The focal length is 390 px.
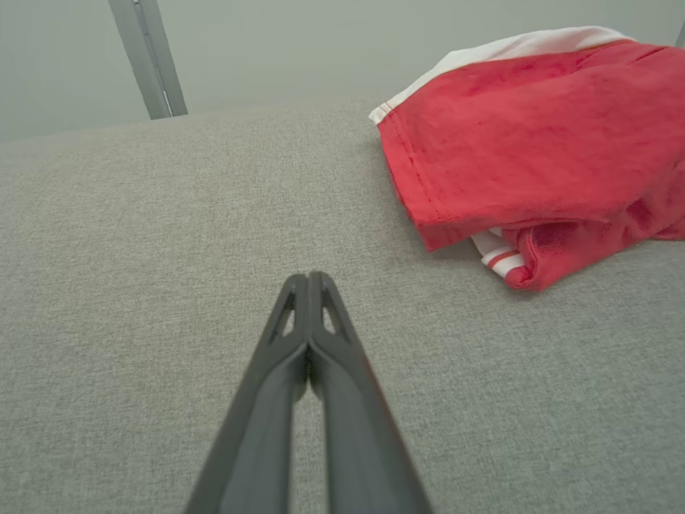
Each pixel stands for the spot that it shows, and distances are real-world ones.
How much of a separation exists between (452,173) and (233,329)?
14.5 centimetres

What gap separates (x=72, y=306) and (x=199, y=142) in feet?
0.62

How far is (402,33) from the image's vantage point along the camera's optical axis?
663mm

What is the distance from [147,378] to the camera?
17.2 centimetres

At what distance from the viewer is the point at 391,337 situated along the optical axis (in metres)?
0.19

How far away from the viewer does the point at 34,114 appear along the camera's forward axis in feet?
1.98

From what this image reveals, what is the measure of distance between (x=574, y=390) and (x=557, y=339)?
0.96 inches

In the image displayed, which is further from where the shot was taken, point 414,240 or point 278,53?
point 278,53

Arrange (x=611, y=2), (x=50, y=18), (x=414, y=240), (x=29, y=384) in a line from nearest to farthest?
(x=29, y=384) → (x=414, y=240) → (x=50, y=18) → (x=611, y=2)

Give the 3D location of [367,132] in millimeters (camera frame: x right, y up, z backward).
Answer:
(21, 107, -339)

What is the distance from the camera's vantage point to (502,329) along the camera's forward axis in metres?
0.20

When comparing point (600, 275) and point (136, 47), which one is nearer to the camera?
point (600, 275)

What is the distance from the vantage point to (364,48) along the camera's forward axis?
2.183 ft

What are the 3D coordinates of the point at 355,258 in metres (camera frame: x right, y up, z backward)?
(0.007, -0.001, -0.226)

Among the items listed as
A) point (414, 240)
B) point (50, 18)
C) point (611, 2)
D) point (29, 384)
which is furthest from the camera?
point (611, 2)

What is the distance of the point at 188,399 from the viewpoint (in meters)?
0.17

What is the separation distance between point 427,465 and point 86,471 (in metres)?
0.14

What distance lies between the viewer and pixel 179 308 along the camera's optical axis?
20.0cm

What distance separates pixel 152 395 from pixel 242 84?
0.62 meters

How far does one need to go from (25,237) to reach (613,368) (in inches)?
13.81

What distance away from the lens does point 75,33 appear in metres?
0.54

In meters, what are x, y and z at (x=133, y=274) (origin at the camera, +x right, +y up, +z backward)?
(-0.123, -0.010, -0.217)

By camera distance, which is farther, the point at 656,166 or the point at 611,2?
the point at 611,2
